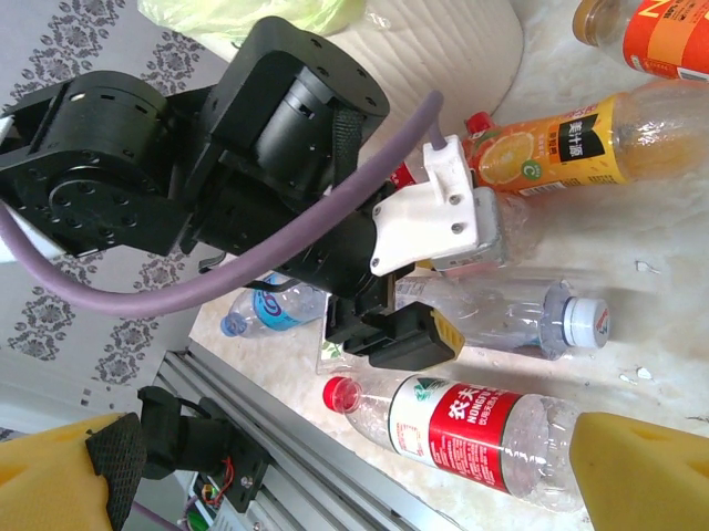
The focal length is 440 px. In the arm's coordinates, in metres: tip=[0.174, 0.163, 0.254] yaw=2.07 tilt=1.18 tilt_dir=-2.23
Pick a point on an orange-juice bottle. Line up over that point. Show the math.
Orange-juice bottle: at (565, 144)
Spot straight below the gripper: (661, 499)
Error right in the image ≈ 0.029 m, ignoring height (the point only appears left of the landing spot because of the viewpoint)
Error up in the image ≈ 0.216 m
Image right, in the arm's axes = (cos(yaw), sin(yaw)) = (cos(2.07), sin(2.07)) = (-0.479, 0.878)
Image up, in the arm's axes = (-sin(yaw), cos(yaw)) = (-0.878, -0.479)
Move = error right × image right + error up × image up = 0.029 × (-0.479, 0.878) + 0.216 × (-0.878, -0.479) = (-0.204, -0.078) m
Goal = tip + move = (0.174, 0.163) + (-0.204, -0.078) = (-0.030, 0.085) m
Distance to move = √((-0.204)² + (-0.078)²) = 0.218 m
Lined up already (within 0.02 m)? 0.218 ≥ 0.02, so no
